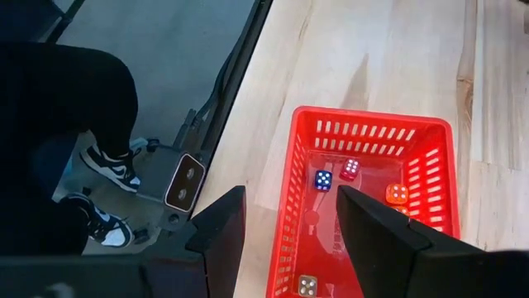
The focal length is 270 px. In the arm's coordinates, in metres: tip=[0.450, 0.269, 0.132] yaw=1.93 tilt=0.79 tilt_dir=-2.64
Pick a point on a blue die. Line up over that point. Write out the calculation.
Blue die: pixel (324, 175)
Spot straight below the gripper: (305, 233)
Gap right in the picture ≈ 0.018 m
Gap up in the picture ≈ 0.046 m
Picture right, in the arm's axes = (cos(yaw), sin(yaw)) = (cos(1.93), sin(1.93)) = (-0.352, 0.936)
Picture up, in the arm's axes = (-sin(yaw), cos(yaw)) = (-0.936, -0.352)
Move = gap right * picture right + gap up * picture up = 0.018 * (-0.352, 0.936) + 0.046 * (-0.936, -0.352) = (-0.049, 0.001) m
Goal = tip + move = (0.450, 0.269) + (-0.049, 0.001) = (0.401, 0.270) m
Distance to move = sqrt((-0.049)^2 + 0.001^2) = 0.049 m
Lined up already (within 0.02 m)? 0.049 >= 0.02, so no
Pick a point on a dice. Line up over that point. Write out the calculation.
Dice: pixel (350, 170)
Spot straight below the gripper: (305, 233)
Gap right in the picture ≈ 0.041 m
Gap up in the picture ≈ 0.049 m
Picture right, in the arm's axes = (cos(yaw), sin(yaw)) = (cos(1.93), sin(1.93)) = (-0.352, 0.936)
Picture up, in the arm's axes = (-sin(yaw), cos(yaw)) = (-0.936, -0.352)
Move = gap right * picture right + gap up * picture up = 0.041 * (-0.352, 0.936) + 0.049 * (-0.936, -0.352) = (-0.060, 0.021) m
Goal = tip + move = (0.450, 0.269) + (-0.060, 0.021) = (0.390, 0.290) m
Distance to move = sqrt((-0.060)^2 + 0.021^2) = 0.064 m
Lined up already (within 0.02 m)? 0.064 >= 0.02, so no
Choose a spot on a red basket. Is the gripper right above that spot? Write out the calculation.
Red basket: pixel (399, 145)
Spot straight below the gripper: (305, 233)
Gap right in the picture ≈ 0.083 m
Gap up in the picture ≈ 0.066 m
Picture right, in the arm's axes = (cos(yaw), sin(yaw)) = (cos(1.93), sin(1.93)) = (-0.352, 0.936)
Picture up, in the arm's axes = (-sin(yaw), cos(yaw)) = (-0.936, -0.352)
Move = gap right * picture right + gap up * picture up = 0.083 * (-0.352, 0.936) + 0.066 * (-0.936, -0.352) = (-0.091, 0.054) m
Goal = tip + move = (0.450, 0.269) + (-0.091, 0.054) = (0.359, 0.323) m
Distance to move = sqrt((-0.091)^2 + 0.054^2) = 0.106 m
Lined up (within 0.02 m)? 0.106 >= 0.02, so no
